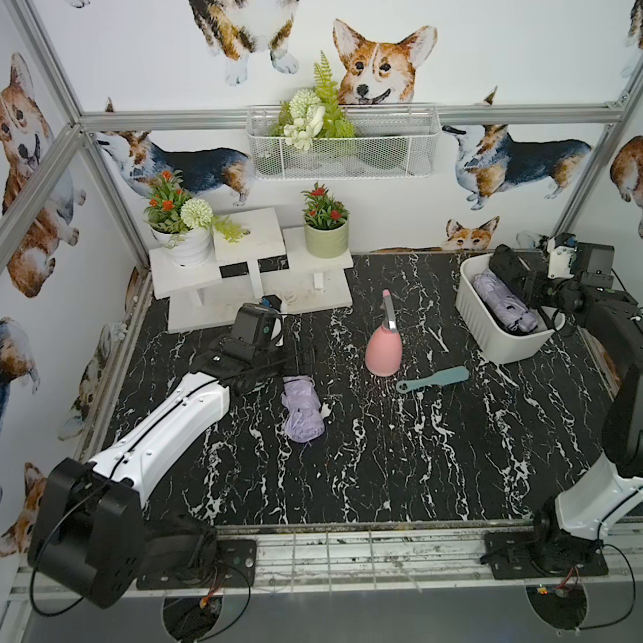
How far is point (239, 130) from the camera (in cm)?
94.3
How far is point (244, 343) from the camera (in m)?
0.652
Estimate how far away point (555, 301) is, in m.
0.811
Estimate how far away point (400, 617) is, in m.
0.722
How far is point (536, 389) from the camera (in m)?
0.971
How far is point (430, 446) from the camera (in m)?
0.890
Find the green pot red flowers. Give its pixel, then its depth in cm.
(326, 221), 92.7 cm
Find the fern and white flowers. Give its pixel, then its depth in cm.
(308, 115), 80.7 cm
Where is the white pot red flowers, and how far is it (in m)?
(183, 223), 0.897 m
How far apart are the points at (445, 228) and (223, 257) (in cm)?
64.6
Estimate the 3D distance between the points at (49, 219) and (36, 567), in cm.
65.5
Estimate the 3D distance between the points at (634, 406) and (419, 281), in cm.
71.7
